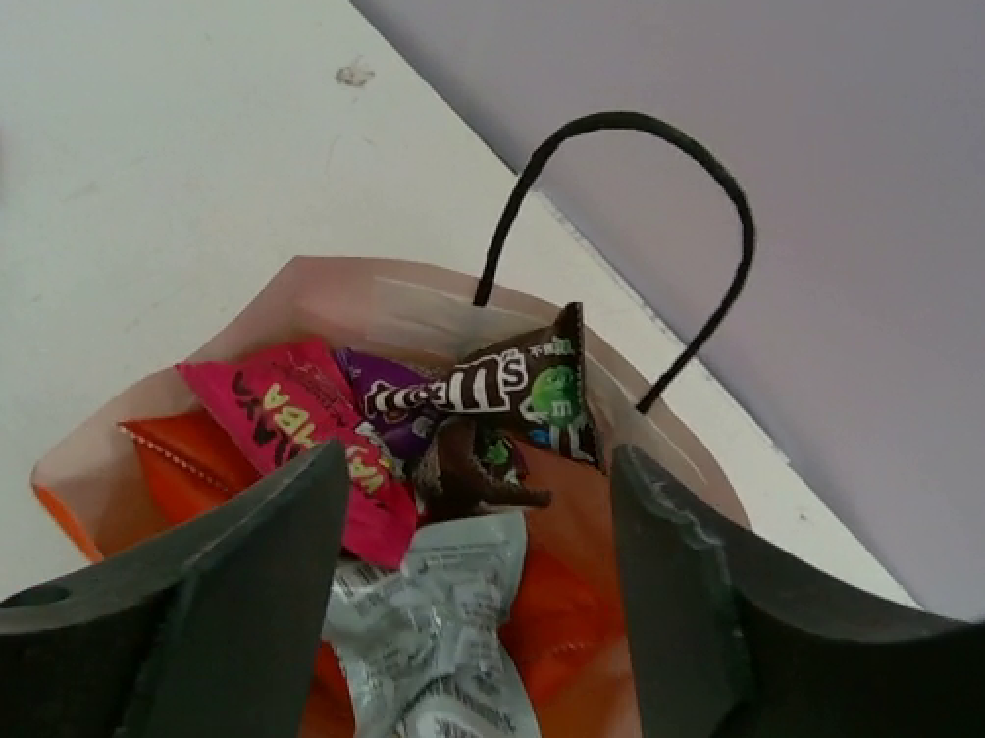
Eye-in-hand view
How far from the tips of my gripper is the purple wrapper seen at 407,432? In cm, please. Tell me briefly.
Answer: Approximately 14.7 cm.
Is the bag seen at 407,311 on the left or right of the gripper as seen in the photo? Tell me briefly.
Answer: Left.
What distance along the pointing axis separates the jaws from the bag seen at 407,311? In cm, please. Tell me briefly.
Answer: 12.5 cm ahead.
